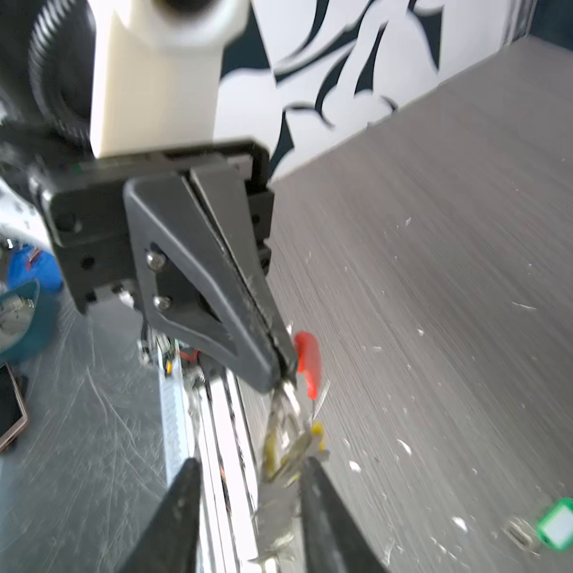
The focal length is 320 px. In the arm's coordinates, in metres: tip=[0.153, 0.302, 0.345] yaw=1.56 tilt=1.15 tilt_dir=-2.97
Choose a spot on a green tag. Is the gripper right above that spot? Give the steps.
Green tag: at (564, 524)
Going straight down, the gripper lands at: (265, 480)
Error right in the image ≈ 0.171 m
Error up in the image ≈ -0.002 m
Image right, in the arm's axes = (cos(yaw), sin(yaw)) = (cos(1.56), sin(1.56)) = (0.011, 1.000)
Image up, in the arm's axes = (-sin(yaw), cos(yaw)) = (-1.000, 0.011)
Move = error right · image right + error up · image up = 0.171 · (0.011, 1.000) + (-0.002) · (-1.000, 0.011) = (0.004, 0.171) m
Goal = tip + move = (0.153, 0.302) + (0.004, 0.171) = (0.157, 0.473) m
Length of the move = √(0.004² + 0.171²) = 0.171 m
Lined up (within 0.02 m)? 0.171 ≥ 0.02, so no
